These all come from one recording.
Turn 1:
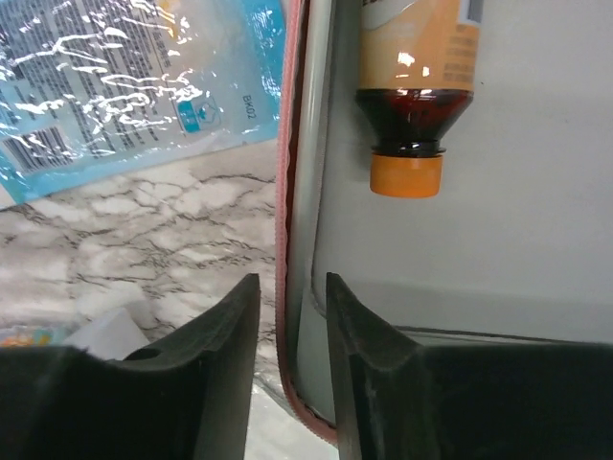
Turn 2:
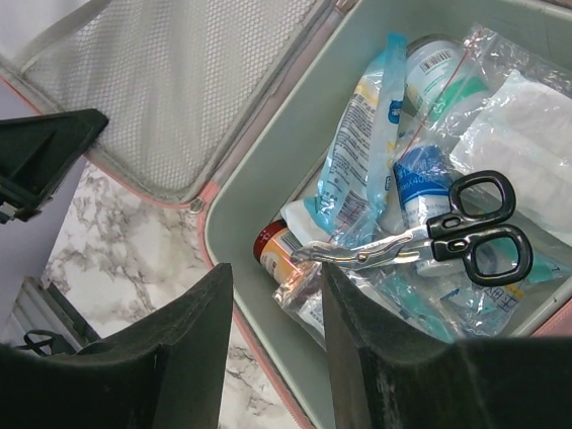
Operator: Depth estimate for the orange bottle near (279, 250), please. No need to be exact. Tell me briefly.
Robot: 290 millimetres.
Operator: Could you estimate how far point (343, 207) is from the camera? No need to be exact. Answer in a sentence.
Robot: I'd estimate 251 millimetres.
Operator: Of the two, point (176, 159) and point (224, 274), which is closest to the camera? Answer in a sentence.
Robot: That's point (224, 274).
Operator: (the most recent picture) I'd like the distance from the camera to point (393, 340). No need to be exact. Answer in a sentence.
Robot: I'd say 76 millimetres.
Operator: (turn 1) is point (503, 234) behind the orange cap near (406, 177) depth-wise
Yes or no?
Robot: yes
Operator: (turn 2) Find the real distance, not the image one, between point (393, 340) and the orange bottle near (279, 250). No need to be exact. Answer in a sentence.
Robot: They're about 215 millimetres apart.
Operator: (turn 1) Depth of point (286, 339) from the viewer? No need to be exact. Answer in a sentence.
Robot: Point (286, 339) sits about 118 millimetres away.
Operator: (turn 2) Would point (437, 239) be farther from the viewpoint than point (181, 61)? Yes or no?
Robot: no
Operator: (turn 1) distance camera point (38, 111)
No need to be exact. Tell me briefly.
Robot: Maybe 164 millimetres.
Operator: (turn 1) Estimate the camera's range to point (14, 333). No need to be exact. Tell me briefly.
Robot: About 209 millimetres from the camera.
